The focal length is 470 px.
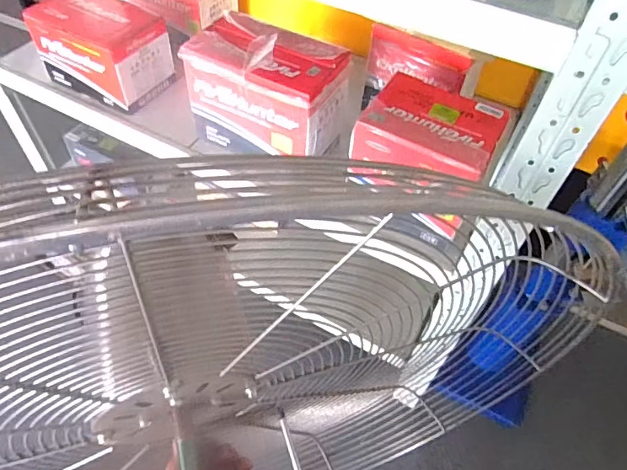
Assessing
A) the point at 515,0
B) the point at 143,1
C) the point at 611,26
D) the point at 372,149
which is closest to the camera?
the point at 611,26

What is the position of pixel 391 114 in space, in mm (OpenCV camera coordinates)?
(141, -219, 849)

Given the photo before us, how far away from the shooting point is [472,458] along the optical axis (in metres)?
1.45

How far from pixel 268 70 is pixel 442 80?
0.39 meters

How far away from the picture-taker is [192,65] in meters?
0.95

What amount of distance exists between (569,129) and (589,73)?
0.267ft

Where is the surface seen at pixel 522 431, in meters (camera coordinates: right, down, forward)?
(0.639, 0.598, 1.494)

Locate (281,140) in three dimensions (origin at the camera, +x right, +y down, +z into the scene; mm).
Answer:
(-67, -203, 995)

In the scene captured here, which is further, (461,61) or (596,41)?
(461,61)

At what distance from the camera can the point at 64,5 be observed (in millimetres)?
1088

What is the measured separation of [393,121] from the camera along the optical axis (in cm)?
84.0

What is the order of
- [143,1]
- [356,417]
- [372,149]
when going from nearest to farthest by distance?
[356,417], [372,149], [143,1]

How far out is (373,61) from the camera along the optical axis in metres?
1.10

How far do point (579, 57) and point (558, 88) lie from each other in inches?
1.89

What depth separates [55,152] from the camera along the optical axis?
1491 millimetres

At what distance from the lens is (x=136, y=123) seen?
118.9cm

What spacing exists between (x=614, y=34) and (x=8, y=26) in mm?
1395

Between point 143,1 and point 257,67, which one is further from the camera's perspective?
point 143,1

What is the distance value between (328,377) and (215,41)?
69.0cm

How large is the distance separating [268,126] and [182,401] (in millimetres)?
683

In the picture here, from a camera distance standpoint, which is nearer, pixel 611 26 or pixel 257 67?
pixel 611 26

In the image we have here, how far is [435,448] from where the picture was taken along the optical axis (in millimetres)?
1400

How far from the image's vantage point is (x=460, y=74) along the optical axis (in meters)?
0.99
